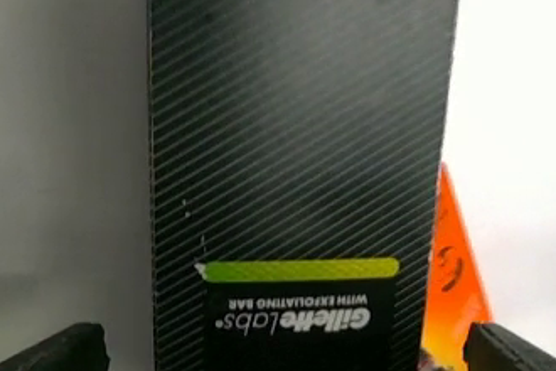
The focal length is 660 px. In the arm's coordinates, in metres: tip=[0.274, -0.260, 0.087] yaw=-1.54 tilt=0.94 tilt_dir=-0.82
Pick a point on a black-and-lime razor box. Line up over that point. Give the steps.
Black-and-lime razor box: pixel (290, 270)
Going straight down, the gripper lands at: (285, 334)
Gap right in the picture: about -0.011 m
Gap up in the picture: about 0.021 m
Picture right, in the arm's axes = (cos(yaw), sin(yaw)) = (cos(-1.54), sin(-1.54)) = (0.031, -1.000)
Picture up, in the arm's axes = (-sin(yaw), cos(yaw)) = (1.000, 0.031)
Move = gap right * picture right + gap up * picture up = -0.011 * (0.031, -1.000) + 0.021 * (1.000, 0.031) = (0.021, 0.012) m
Goal = tip + move = (0.274, -0.260) + (0.021, 0.012) = (0.295, -0.248) m
Length of the move = sqrt(0.021^2 + 0.012^2) = 0.024 m
Lined up before the move (within 0.02 m)? 0.024 >= 0.02, so no
